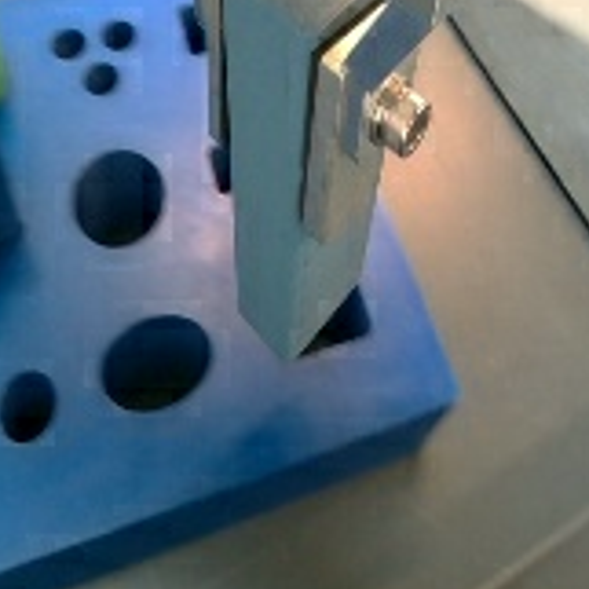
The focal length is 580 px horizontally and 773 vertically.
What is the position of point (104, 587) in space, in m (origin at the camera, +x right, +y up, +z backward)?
(-0.081, -0.093, -0.239)

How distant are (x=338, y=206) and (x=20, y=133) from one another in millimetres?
182

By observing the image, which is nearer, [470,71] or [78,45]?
[78,45]

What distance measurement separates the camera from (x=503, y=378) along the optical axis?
1.020ft

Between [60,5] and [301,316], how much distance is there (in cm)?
21.1

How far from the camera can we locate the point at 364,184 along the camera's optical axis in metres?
0.165

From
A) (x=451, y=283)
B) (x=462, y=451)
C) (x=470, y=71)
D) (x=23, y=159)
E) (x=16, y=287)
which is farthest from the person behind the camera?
(x=470, y=71)

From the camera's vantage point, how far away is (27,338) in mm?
224

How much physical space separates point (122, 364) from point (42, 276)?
0.044m

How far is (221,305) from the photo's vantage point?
9.62 inches

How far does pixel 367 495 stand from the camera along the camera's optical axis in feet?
0.899

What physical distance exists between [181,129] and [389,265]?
0.368 ft

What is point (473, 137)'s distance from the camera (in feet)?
1.246

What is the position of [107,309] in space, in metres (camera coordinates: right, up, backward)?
(-0.078, -0.005, -0.235)

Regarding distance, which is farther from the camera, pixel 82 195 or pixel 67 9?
pixel 67 9

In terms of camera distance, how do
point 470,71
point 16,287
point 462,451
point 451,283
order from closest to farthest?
1. point 16,287
2. point 462,451
3. point 451,283
4. point 470,71

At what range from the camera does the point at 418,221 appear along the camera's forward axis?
344 mm

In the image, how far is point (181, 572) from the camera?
0.246 meters

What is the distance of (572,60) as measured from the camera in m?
0.375

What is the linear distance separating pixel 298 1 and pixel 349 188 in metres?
0.045

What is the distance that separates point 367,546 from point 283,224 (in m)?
0.146

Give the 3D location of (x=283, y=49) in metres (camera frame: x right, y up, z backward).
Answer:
(-0.003, 0.041, -0.127)

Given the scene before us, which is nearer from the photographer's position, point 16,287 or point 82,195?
point 16,287
